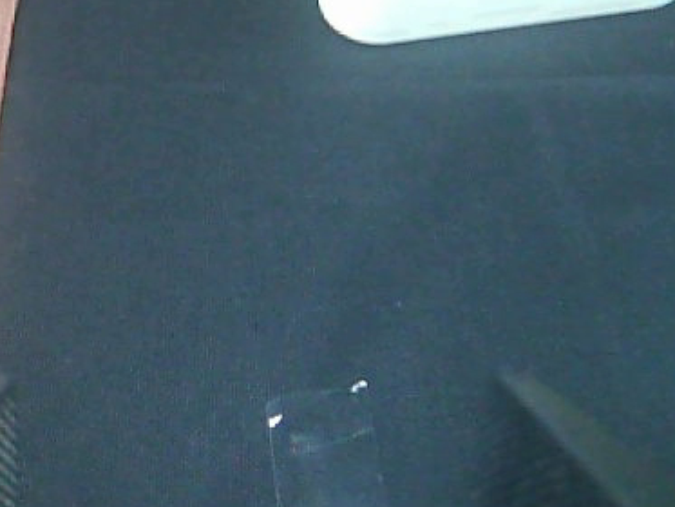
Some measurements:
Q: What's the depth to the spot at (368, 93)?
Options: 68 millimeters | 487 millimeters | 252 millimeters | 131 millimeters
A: 487 millimeters
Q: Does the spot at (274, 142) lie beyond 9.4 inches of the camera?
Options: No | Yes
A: Yes
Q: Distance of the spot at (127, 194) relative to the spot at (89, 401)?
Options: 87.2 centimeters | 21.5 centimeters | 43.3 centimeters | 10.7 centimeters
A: 10.7 centimeters
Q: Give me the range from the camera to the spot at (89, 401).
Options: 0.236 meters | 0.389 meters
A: 0.389 meters
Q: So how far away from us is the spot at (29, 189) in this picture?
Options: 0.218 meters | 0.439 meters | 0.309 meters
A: 0.439 meters
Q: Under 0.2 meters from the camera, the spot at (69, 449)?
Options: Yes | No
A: No
